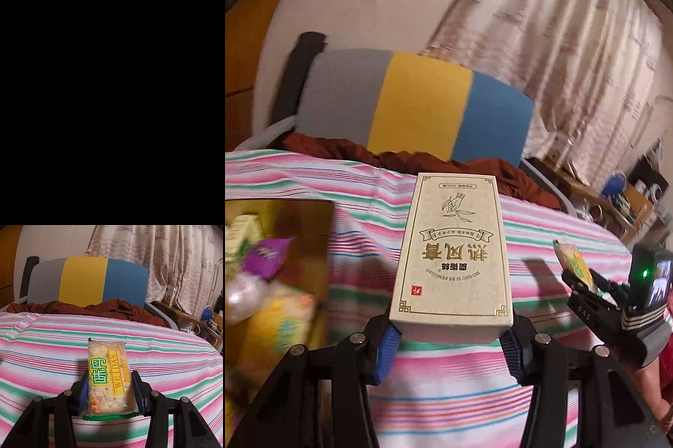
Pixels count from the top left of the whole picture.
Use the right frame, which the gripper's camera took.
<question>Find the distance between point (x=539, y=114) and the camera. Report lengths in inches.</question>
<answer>It's roughly 42.9in from the lens.</answer>
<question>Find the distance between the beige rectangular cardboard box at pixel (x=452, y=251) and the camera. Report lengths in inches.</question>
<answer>It's roughly 3.9in from the lens.</answer>
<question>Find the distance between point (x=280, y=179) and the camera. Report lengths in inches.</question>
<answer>It's roughly 10.9in from the lens.</answer>
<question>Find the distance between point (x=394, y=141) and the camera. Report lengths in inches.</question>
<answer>It's roughly 33.8in from the lens.</answer>
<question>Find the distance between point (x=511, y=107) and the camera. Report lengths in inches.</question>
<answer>It's roughly 36.4in from the lens.</answer>
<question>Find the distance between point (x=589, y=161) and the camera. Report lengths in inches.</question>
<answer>It's roughly 50.4in from the lens.</answer>
